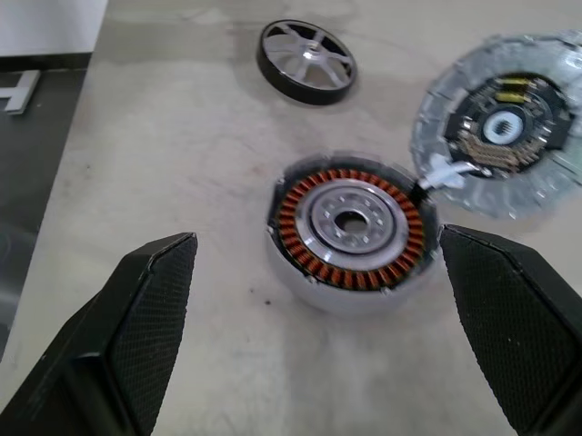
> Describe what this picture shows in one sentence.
A motor-like part with a ring of copper coils sits on a pale work surface between two black gripper fingers, with a black-rimmed spoked wheel and a round cover holding a circuit board nearby.
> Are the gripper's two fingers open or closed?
Open, spread apart
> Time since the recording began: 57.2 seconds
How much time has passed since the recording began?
57.2 seconds have passed since the recording began.
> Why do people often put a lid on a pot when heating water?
A lid keeps heat in, so the water boils faster.
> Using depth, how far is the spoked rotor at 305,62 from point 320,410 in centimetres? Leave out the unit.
24.3
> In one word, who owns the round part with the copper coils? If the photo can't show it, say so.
Unknown
